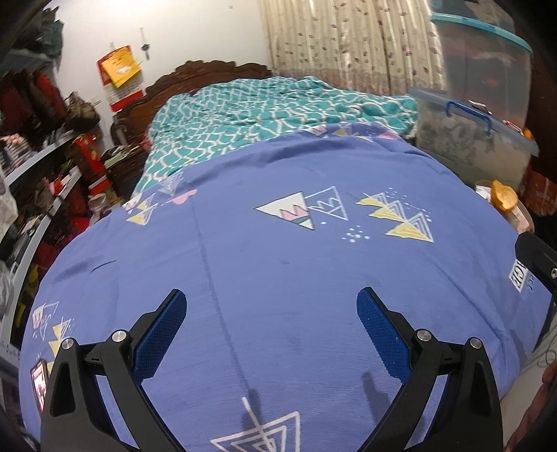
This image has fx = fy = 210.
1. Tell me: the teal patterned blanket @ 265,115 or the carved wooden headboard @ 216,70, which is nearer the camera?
The teal patterned blanket is nearer the lens.
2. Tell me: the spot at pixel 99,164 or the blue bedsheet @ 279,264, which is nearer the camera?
The blue bedsheet @ 279,264 is nearer the lens.
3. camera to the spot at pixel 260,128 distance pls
That's 815 mm.
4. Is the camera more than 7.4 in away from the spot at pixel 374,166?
Yes.
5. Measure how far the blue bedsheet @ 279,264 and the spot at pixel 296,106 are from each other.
I get 1081 mm.
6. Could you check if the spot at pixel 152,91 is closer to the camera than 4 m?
Yes.
